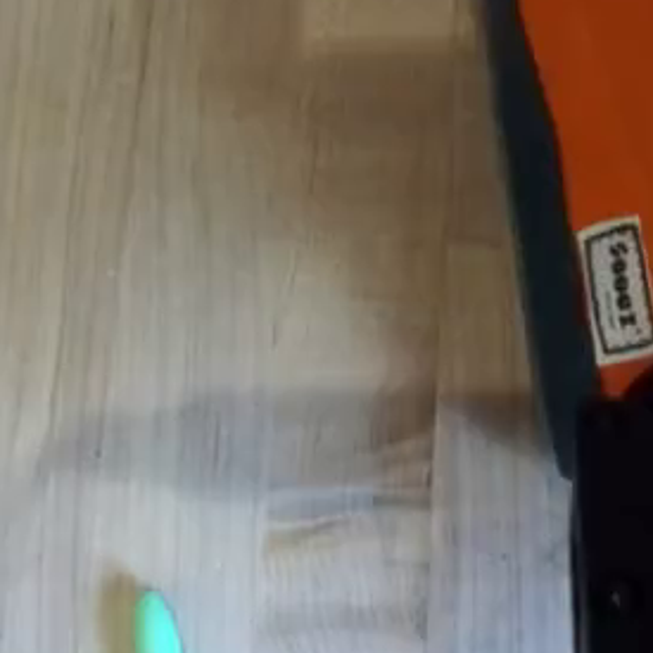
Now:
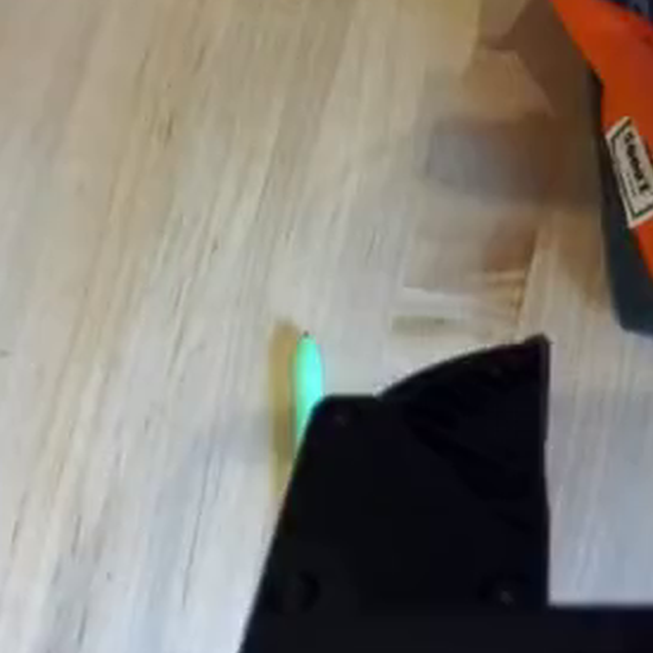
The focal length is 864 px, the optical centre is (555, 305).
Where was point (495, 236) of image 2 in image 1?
[380, 398]
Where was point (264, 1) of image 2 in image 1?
[10, 136]
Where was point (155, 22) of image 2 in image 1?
out of view
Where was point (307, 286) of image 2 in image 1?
[136, 517]
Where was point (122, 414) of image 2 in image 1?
out of view
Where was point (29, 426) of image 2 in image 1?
out of view
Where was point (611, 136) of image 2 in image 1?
moved
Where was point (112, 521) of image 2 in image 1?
out of view
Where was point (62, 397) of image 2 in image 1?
out of view
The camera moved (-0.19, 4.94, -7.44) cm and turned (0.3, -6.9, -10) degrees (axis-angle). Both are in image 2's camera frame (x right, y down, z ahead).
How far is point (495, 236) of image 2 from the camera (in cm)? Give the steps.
Same point in image 1: (380, 398)
Lens distortion: small
Corrected for the turn = (380, 398) rotated by (-0.3, 6.9, 10) degrees = (472, 379)
Disparity in y = 379 - 236 = 143 px
Pixels from centre = 379 - 305 = 74 px
Depth = (focal length * move down - pixels from centre * move ahead) / disparity = (864 * 4.94 - 74 * (-7.44)) / 143 = (4268.16 - (-550.56)) / 143 = 4818.72 / 143 = 33.7 cm
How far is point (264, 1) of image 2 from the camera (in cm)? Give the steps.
Same point in image 1: (10, 136)
Lens distortion: small
Corrected for the turn = (10, 136) rotated by (-0.3, 6.9, 10) degrees = (180, 73)
Disparity in x = 180 - 264 = -84 px
Pixels from centre = 180 - 555 = -375 px
Depth = (focal length * move right - pixels from centre * move ahead) / disparity = (864 * (-0.19) - (-375) * (-7.44)) / (-84) = (-164.16 - 2790) / (-84) = -2954.16 / (-84) = 35.2 cm
